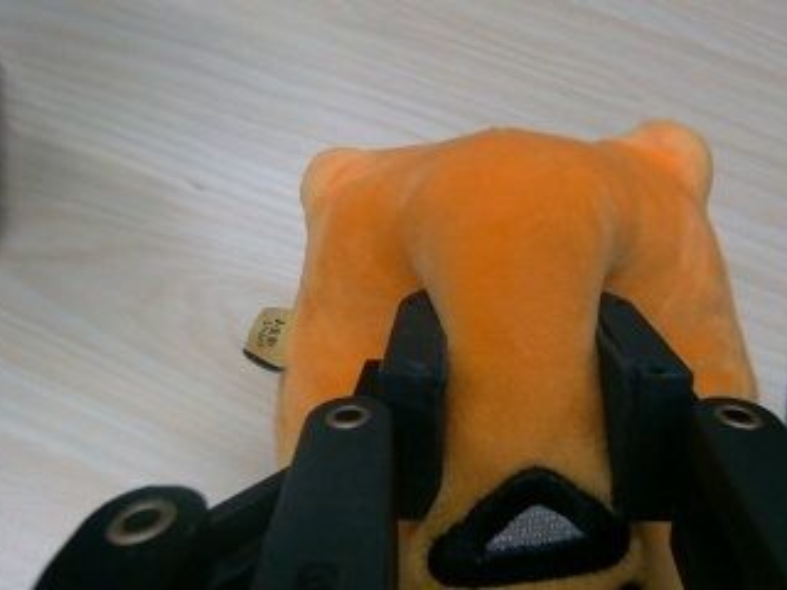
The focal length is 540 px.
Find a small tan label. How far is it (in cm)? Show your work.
Pixel: (269, 338)
Endpoints: (264, 363), (270, 307)
Apparent size = √((270 - 264)² + (363 - 307)²) = 56 px
Actual size ≈ 2.1 cm
Distance from the camera = focal length × actual size / apparent size = 540 × 2.1 / 56 = 20.2 cm
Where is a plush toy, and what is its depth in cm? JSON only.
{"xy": [522, 247], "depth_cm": 9.0}
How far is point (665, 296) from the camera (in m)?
0.123
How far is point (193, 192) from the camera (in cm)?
22.0
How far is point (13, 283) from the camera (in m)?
0.199
